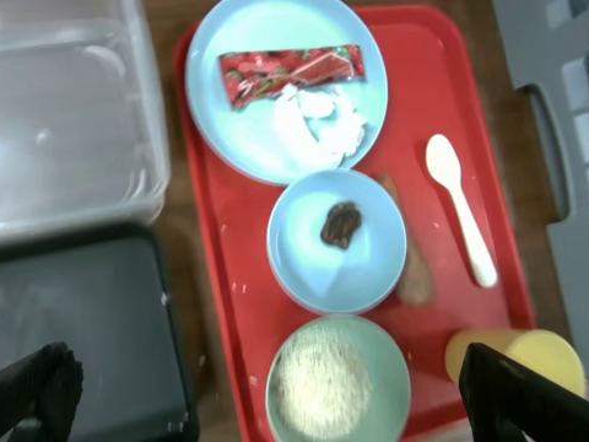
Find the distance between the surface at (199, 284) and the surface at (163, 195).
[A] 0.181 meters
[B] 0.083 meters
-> B
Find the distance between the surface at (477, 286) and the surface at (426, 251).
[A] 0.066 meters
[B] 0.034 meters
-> A
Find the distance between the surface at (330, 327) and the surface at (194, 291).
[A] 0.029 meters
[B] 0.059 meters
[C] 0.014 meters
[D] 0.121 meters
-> D
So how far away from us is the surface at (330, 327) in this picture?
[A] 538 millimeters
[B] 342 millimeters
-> B
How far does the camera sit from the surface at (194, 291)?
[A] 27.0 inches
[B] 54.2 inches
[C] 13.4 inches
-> C
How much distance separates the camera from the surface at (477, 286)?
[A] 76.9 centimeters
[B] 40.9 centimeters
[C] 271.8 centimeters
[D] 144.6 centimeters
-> B
